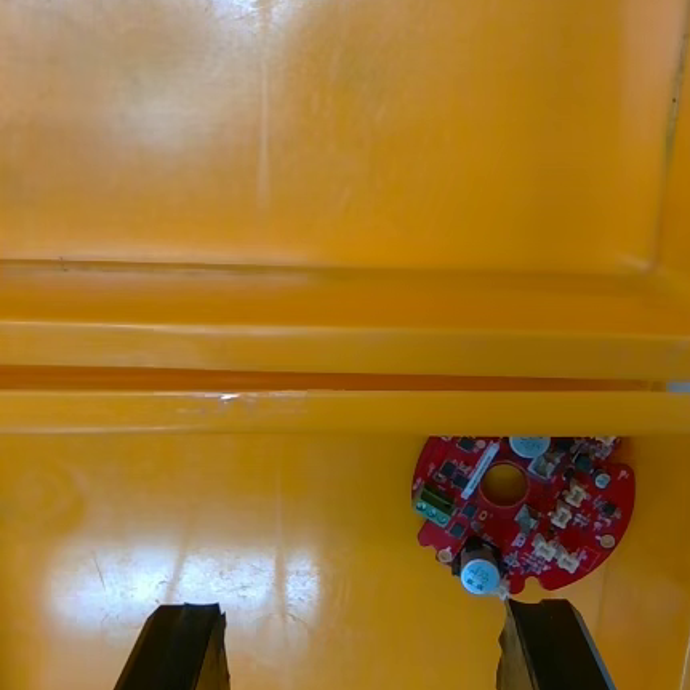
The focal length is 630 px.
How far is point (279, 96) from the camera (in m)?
0.229
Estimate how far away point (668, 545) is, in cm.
23.2
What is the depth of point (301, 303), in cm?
21.2
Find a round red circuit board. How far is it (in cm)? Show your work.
Position in the image: (553, 513)
Endpoints: (421, 515), (629, 515)
Apparent size = 629 − 421 = 208 px
Physical size ≈ 8.6 cm
Depth = focal length × physical size ÷ apparent size = 630 × 8.6 ÷ 208 = 26.0 cm
